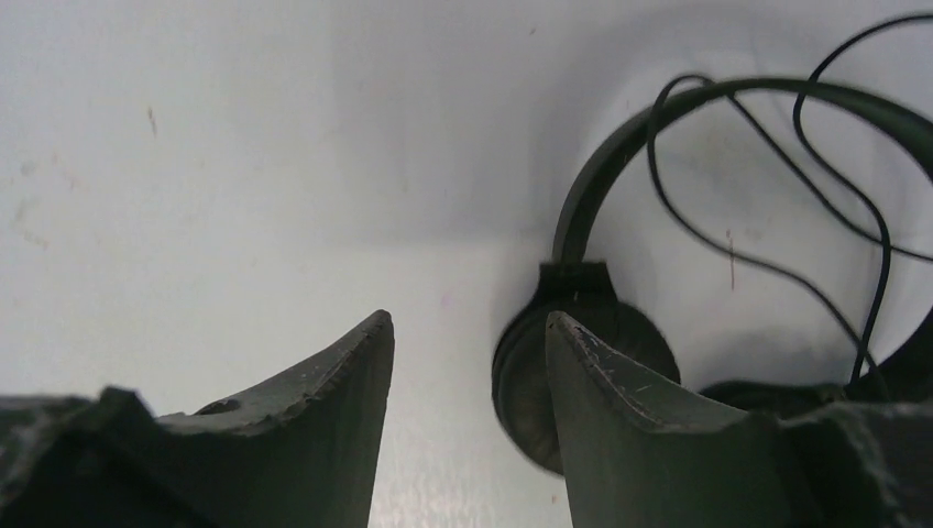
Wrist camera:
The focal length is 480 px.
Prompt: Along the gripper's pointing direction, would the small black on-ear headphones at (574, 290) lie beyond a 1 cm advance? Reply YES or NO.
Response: YES

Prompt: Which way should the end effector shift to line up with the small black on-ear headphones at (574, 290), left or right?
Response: right

